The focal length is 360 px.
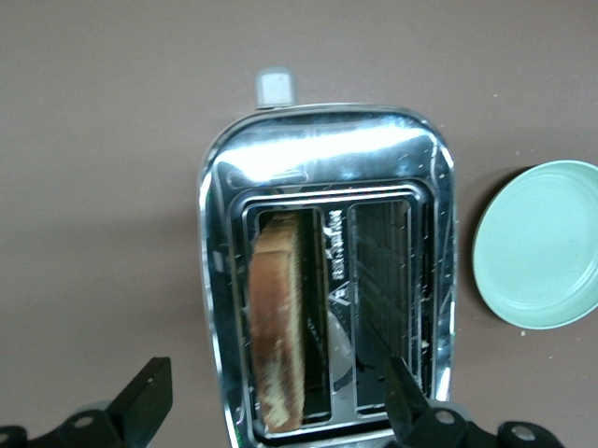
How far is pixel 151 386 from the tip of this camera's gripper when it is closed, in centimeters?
5.6

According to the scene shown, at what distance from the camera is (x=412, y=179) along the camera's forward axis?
20.8cm

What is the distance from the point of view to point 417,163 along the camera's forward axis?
0.21m

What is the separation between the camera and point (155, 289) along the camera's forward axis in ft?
1.26

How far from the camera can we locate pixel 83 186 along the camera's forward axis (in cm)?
35.6

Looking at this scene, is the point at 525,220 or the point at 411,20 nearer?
the point at 411,20

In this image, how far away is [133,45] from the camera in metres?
0.34

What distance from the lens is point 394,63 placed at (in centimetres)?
37.6

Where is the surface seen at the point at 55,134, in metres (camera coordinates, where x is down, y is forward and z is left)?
(-0.090, 0.345, 0.237)

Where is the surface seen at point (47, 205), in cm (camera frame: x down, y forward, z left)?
(-2.2, 35.5, 25.2)

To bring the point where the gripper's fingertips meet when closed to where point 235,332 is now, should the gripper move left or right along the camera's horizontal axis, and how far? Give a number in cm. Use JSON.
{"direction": "left", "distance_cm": 2.8}

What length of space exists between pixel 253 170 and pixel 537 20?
392mm

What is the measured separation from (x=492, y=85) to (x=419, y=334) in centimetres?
30.9

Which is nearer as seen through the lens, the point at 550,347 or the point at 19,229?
the point at 19,229

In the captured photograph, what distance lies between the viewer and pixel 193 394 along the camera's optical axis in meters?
0.41

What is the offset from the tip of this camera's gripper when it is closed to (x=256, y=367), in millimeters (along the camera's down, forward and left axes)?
(2, 1, 11)

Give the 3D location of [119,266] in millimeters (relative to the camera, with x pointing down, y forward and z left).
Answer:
(40, 374, 190)

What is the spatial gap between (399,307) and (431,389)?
0.06m

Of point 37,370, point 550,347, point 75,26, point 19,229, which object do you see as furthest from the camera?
point 550,347

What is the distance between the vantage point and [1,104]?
33.4cm

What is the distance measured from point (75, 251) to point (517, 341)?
1.729 feet

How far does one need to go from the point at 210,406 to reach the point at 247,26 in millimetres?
411

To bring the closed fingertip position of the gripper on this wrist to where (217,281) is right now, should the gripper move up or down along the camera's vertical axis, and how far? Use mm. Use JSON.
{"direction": "up", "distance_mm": 32}

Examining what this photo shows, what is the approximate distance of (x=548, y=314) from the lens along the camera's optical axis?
439 mm

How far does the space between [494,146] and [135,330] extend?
1.467 ft

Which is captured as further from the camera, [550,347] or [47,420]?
[550,347]

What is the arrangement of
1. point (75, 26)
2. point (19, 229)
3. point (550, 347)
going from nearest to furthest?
point (75, 26), point (19, 229), point (550, 347)
